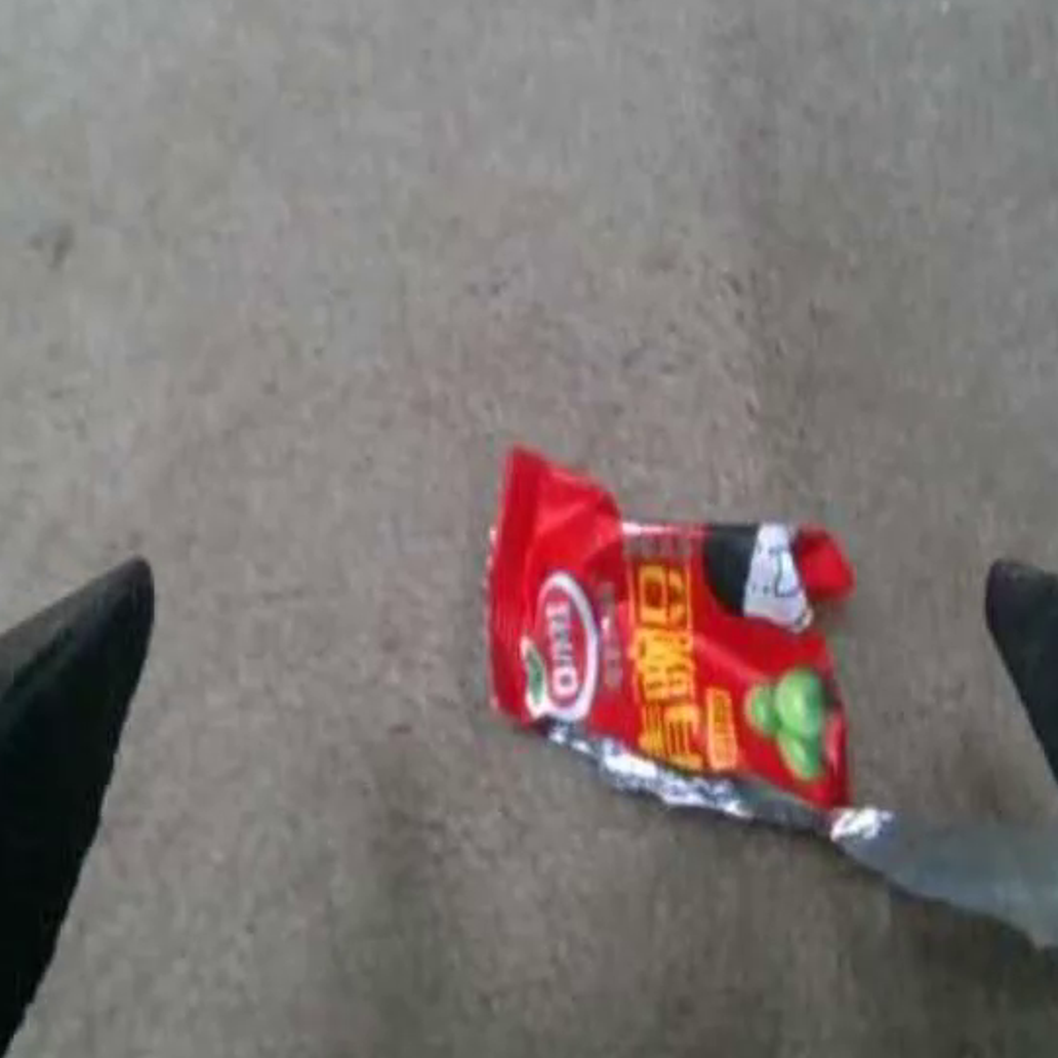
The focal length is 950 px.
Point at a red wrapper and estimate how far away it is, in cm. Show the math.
Position in the image: (660, 637)
Edges: (490, 580), (833, 673)
Size in pixels = sqrt((833 - 490)^2 + (673 - 580)^2) = 355 px
True size ≈ 6.1 cm
Distance = focal length * true size / size in pixels = 950 * 6.1 / 355 = 16.3 cm
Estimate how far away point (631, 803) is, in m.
0.171
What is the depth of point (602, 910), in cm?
16.4
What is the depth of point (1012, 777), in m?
0.174
